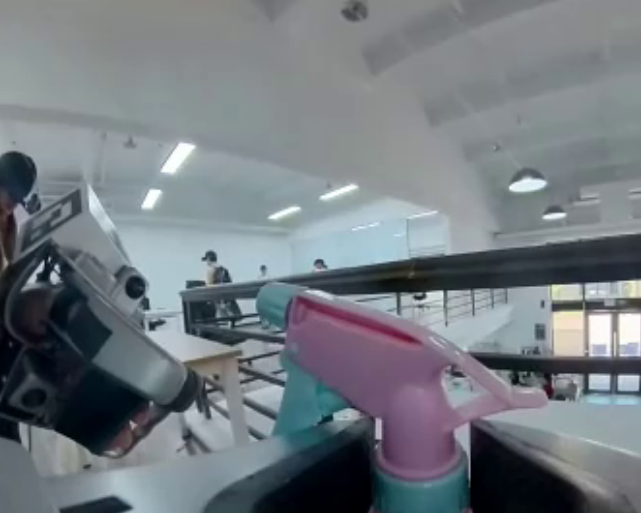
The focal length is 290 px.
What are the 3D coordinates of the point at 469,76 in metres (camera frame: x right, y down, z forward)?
(2.187, -3.029, 3.968)

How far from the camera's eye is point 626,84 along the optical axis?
2.68 m

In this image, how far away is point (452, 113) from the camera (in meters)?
4.88

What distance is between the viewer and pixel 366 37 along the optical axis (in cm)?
359.2

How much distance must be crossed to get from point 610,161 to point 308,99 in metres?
6.37

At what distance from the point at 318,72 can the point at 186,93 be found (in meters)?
1.77

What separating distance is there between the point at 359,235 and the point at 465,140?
3.35 m

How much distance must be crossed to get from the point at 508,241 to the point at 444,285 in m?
7.20

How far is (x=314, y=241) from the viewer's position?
25.948ft

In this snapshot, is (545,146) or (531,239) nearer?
(545,146)

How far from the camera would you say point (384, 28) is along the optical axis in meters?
3.37

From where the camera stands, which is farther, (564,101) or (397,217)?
(397,217)

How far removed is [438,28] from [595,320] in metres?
6.91

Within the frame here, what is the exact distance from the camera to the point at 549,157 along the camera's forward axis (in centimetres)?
509.9

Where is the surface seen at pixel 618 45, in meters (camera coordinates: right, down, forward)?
(3.787, -3.244, 2.227)

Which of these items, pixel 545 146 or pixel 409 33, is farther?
pixel 545 146

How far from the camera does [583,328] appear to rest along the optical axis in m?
4.84

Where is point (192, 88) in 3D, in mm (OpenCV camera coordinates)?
(-1509, -1838, 3173)

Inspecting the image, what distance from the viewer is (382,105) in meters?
4.61

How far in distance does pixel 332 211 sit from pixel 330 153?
3343 mm

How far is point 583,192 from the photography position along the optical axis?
16.424 ft
